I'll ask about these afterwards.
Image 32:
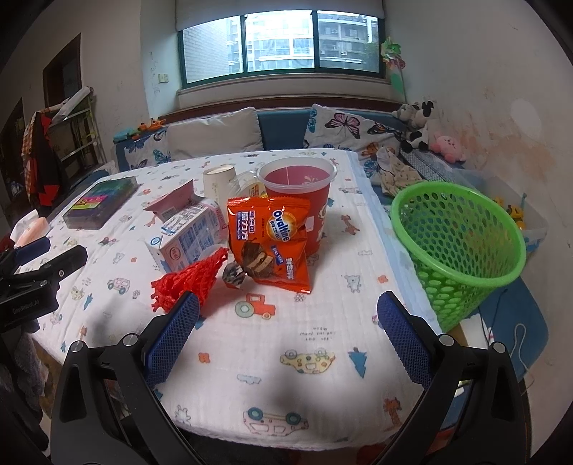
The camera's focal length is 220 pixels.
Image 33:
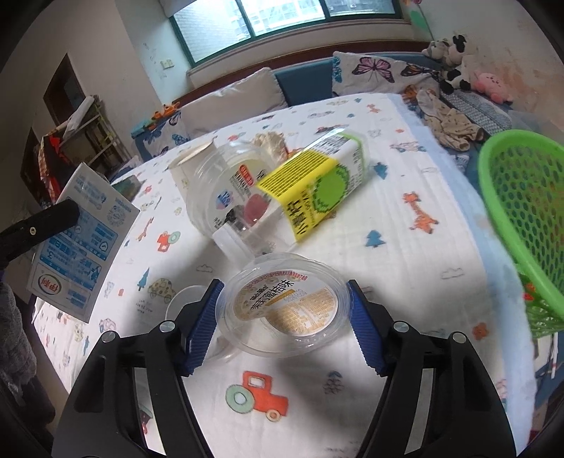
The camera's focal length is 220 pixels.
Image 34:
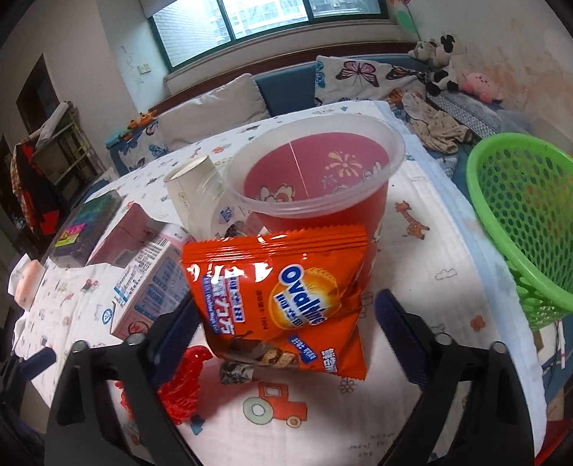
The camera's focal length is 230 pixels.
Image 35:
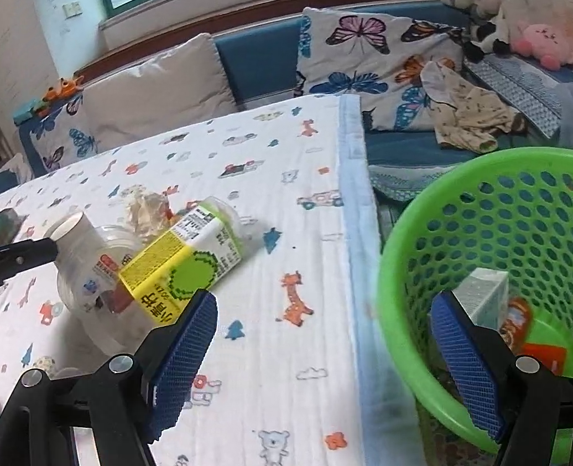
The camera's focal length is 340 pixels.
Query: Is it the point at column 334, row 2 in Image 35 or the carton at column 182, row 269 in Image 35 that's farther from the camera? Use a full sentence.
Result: Comparing the point at column 334, row 2 in Image 35 with the carton at column 182, row 269 in Image 35, the object at greater depth is the point at column 334, row 2 in Image 35.
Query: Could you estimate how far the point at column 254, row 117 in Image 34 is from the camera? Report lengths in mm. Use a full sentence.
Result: The distance from the camera to the point at column 254, row 117 in Image 34 is 1034 millimeters.
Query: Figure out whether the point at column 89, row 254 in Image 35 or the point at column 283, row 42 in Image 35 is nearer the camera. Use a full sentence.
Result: Comparing the point at column 283, row 42 in Image 35 and the point at column 89, row 254 in Image 35, the smaller distance from the camera belongs to the point at column 89, row 254 in Image 35.
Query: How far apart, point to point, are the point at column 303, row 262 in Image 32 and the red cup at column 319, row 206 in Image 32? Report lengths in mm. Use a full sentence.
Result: The real-world distance between the point at column 303, row 262 in Image 32 and the red cup at column 319, row 206 in Image 32 is approximately 64 millimeters.
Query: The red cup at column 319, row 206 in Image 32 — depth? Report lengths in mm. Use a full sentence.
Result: In camera coordinates, the red cup at column 319, row 206 in Image 32 has a depth of 240 millimeters.
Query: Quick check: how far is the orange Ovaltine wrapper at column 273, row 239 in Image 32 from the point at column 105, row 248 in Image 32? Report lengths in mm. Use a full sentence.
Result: distance from the orange Ovaltine wrapper at column 273, row 239 in Image 32 to the point at column 105, row 248 in Image 32 is roughly 360 millimeters
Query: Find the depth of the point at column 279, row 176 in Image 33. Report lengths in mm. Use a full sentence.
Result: Looking through the camera, the point at column 279, row 176 in Image 33 is about 170 millimeters away.
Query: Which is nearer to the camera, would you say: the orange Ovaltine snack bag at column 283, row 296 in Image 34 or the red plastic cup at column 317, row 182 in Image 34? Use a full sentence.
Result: Of the orange Ovaltine snack bag at column 283, row 296 in Image 34 and the red plastic cup at column 317, row 182 in Image 34, the shallower in depth is the orange Ovaltine snack bag.
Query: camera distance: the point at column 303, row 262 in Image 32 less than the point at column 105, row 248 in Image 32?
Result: Yes
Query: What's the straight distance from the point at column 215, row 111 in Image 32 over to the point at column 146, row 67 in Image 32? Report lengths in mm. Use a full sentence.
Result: The distance of the point at column 215, row 111 in Image 32 from the point at column 146, row 67 in Image 32 is about 763 millimeters.
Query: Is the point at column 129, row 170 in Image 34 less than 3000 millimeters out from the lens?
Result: Yes
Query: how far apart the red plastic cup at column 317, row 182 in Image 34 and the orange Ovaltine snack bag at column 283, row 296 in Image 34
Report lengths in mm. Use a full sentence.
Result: The direct distance between the red plastic cup at column 317, row 182 in Image 34 and the orange Ovaltine snack bag at column 283, row 296 in Image 34 works out to 90 millimeters.
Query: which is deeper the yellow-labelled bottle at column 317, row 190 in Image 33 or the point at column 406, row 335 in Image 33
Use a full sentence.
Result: Comparing how far the yellow-labelled bottle at column 317, row 190 in Image 33 and the point at column 406, row 335 in Image 33 are from the camera, the farther is the yellow-labelled bottle at column 317, row 190 in Image 33.
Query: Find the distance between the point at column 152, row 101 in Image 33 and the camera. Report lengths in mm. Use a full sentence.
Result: Relative to the camera, the point at column 152, row 101 in Image 33 sits at a depth of 1231 millimeters.
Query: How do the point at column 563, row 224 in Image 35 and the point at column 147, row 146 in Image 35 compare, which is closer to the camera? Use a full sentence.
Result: Between the point at column 563, row 224 in Image 35 and the point at column 147, row 146 in Image 35, the one closer to the camera is the point at column 563, row 224 in Image 35.
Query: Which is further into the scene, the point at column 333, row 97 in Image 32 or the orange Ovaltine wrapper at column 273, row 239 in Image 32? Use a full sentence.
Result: Between the point at column 333, row 97 in Image 32 and the orange Ovaltine wrapper at column 273, row 239 in Image 32, the one lying at greater depth is the point at column 333, row 97 in Image 32.
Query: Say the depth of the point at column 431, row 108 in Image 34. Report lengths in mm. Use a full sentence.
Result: The point at column 431, row 108 in Image 34 lies at roughly 788 millimeters from the camera.
